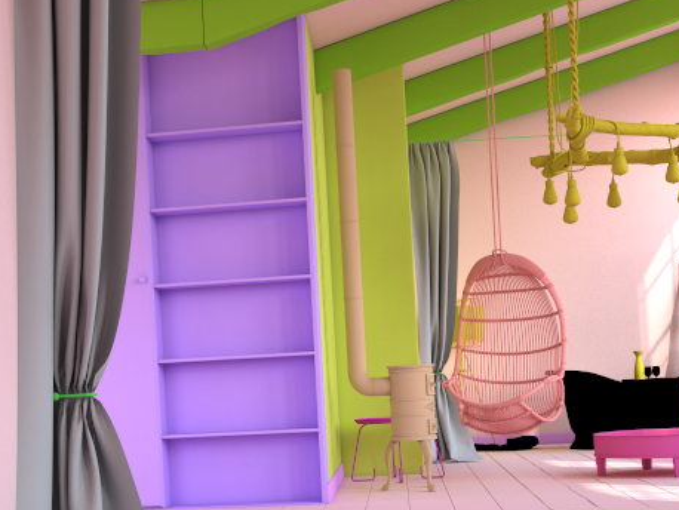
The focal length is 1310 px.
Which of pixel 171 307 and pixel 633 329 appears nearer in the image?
pixel 171 307

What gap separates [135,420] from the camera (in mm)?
8034

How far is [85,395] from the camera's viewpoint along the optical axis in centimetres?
349

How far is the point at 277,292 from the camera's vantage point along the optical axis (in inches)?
328

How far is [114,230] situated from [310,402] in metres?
4.75

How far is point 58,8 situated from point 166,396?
4.97 meters

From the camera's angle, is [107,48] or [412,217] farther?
[412,217]

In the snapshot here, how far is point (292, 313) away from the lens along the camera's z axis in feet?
27.3

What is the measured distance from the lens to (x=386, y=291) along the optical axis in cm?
1026

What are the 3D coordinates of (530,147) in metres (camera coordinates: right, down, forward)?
(1.87, -1.05, 13.58)

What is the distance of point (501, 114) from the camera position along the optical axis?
44.1 ft

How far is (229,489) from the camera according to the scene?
8222 mm

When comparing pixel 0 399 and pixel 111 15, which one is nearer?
pixel 0 399

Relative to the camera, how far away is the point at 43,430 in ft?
11.0

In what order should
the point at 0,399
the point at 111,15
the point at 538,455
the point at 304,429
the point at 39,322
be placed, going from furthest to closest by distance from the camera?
the point at 538,455
the point at 304,429
the point at 111,15
the point at 39,322
the point at 0,399

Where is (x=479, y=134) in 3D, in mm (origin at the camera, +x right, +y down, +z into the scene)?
(1378, -1191, 13621)

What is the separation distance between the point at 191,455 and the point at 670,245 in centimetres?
678

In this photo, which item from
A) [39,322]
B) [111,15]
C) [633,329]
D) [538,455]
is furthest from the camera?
[633,329]

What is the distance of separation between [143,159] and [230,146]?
23.1 inches

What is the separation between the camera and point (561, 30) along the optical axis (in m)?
11.4

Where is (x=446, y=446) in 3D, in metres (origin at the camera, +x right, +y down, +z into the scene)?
(0.91, 1.63, 11.25)

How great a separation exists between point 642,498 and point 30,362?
4999 mm

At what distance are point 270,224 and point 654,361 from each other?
245 inches
